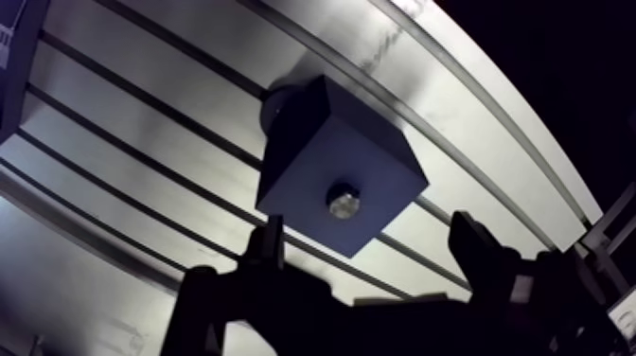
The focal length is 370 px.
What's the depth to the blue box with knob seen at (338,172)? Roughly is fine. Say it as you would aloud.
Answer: twenty centimetres
